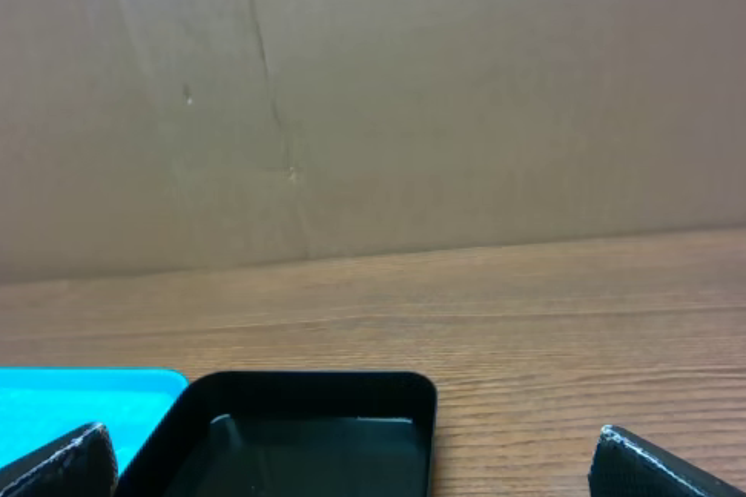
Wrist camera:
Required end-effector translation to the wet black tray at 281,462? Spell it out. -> Left: five centimetres, down: nineteen centimetres and forward: eighteen centimetres.
